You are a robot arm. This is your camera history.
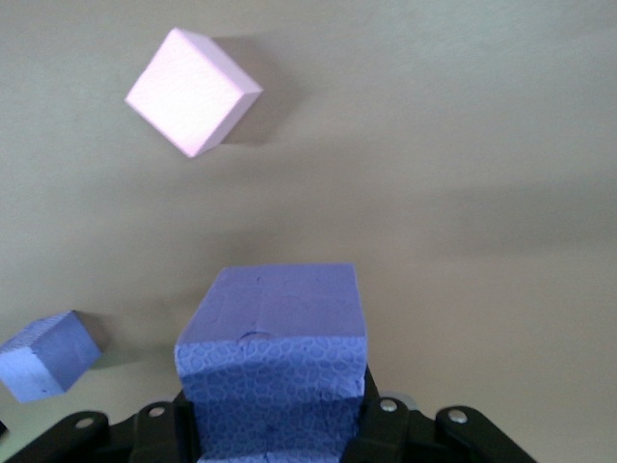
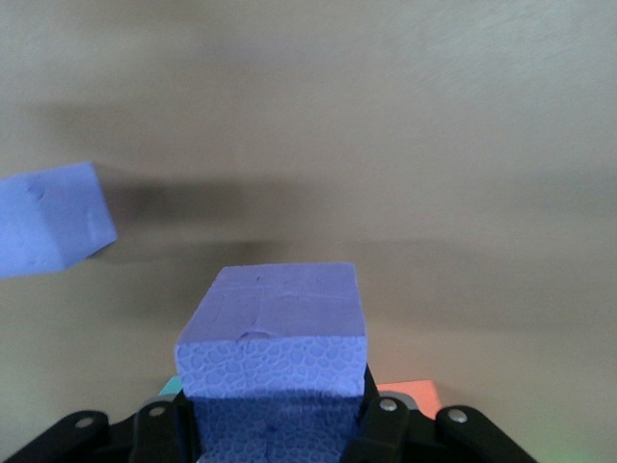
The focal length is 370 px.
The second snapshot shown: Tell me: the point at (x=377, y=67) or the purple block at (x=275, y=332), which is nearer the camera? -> purple block at (x=275, y=332)
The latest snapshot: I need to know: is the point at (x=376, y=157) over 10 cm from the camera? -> yes
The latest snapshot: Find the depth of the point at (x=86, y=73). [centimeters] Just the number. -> 25.2
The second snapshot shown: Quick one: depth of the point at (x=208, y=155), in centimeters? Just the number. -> 26.3
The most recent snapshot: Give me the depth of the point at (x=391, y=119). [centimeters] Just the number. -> 24.5
